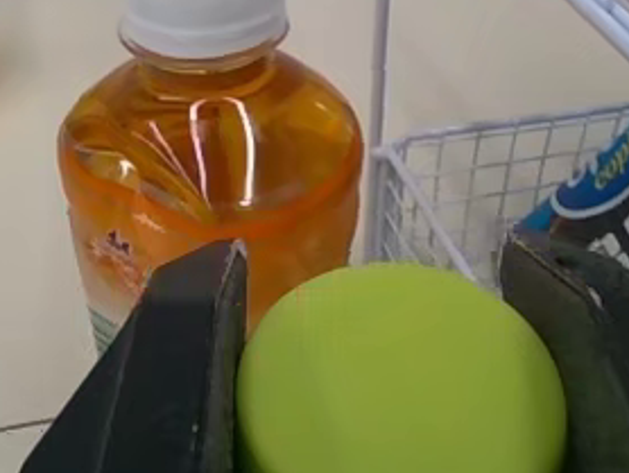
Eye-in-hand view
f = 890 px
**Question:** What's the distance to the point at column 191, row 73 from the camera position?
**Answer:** 16.1 cm.

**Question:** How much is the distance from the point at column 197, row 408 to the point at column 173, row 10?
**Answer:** 9.9 cm.

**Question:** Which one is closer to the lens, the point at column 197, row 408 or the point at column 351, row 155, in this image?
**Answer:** The point at column 197, row 408.

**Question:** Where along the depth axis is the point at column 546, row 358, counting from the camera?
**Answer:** 8.3 cm.

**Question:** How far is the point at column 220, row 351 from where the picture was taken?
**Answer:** 7.6 cm.

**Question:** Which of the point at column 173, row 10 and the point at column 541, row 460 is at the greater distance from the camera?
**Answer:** The point at column 173, row 10.

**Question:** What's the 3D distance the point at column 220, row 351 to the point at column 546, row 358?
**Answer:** 3.0 cm.

